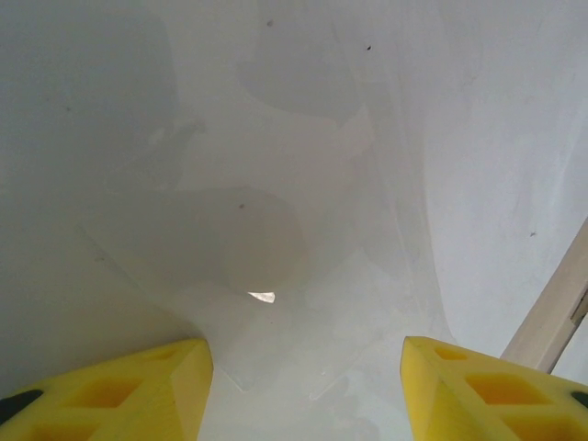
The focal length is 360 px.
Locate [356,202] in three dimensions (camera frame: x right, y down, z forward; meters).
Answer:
(0.016, -0.005, 0.101)

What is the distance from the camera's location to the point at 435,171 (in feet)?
0.37

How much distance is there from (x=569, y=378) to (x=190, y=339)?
0.26m

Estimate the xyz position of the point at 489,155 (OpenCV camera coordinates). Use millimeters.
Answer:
(65, -22, 122)

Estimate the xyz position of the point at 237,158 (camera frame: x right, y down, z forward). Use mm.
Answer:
(-14, -14, 80)

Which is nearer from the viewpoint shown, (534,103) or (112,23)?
(112,23)

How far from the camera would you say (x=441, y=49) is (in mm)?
99

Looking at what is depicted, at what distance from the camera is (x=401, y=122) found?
0.327ft

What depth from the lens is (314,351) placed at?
0.11 m

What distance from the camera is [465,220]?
0.415 ft

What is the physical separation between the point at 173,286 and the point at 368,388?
8.5 centimetres

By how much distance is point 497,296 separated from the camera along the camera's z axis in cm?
15.3

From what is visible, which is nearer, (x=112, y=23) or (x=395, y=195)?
(x=112, y=23)

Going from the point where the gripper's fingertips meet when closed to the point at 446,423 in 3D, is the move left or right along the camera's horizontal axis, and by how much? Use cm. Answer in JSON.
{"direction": "right", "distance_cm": 2.6}

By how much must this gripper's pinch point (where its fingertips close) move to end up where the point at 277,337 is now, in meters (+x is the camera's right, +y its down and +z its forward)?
(-0.007, -0.002, 0.009)

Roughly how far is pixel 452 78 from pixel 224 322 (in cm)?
9.3

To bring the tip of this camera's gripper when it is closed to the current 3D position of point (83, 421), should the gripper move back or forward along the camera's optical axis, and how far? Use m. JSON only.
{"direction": "back", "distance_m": 0.036}

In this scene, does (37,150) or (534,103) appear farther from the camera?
(534,103)

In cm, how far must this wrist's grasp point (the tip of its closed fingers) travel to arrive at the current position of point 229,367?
2.1

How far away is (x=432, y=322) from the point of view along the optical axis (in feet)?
0.45

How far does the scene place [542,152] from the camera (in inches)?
5.39

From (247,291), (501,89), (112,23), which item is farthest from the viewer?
(501,89)

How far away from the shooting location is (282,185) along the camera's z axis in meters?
0.09

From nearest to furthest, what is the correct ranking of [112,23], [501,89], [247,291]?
[112,23]
[247,291]
[501,89]

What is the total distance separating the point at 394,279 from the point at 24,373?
0.325 feet

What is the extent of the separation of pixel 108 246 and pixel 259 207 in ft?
0.11
